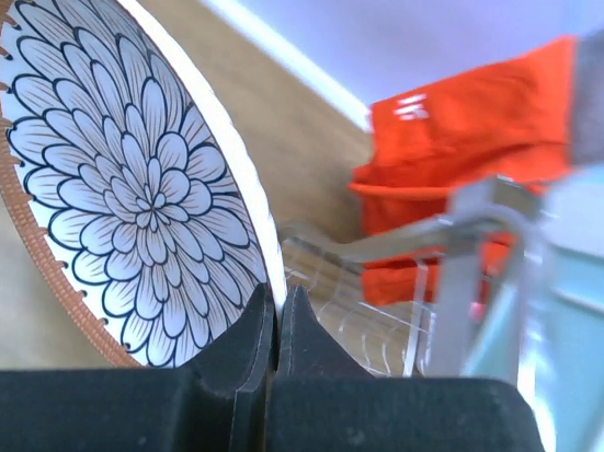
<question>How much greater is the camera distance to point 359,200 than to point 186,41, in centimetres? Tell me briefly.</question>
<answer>Approximately 9 cm.</answer>
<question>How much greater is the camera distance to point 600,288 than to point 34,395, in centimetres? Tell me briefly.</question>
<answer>Approximately 18 cm.</answer>
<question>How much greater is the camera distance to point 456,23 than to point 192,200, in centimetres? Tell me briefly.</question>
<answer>Approximately 40 cm.</answer>
